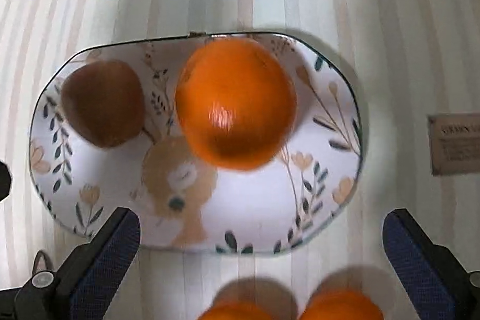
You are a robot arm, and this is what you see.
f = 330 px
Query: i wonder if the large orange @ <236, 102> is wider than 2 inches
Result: Yep
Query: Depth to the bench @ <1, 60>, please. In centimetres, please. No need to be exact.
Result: Around 30 centimetres.
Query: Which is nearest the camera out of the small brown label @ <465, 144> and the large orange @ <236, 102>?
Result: That would be the large orange.
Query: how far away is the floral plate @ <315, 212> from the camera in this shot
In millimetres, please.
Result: It's 213 millimetres away.
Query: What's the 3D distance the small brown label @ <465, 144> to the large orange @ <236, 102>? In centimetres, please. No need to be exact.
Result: ~19 centimetres
